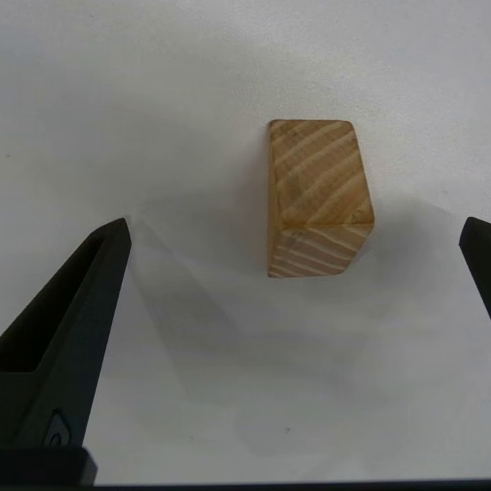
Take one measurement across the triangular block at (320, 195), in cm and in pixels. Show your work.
Physical size ≈ 4.7 cm
Edge pixels: (320, 276), (321, 120)
Size in the image = √((321 - 320)² + (276 - 120)²) = 156 px
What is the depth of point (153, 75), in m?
0.120
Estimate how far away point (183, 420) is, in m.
0.158
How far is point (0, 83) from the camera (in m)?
0.115
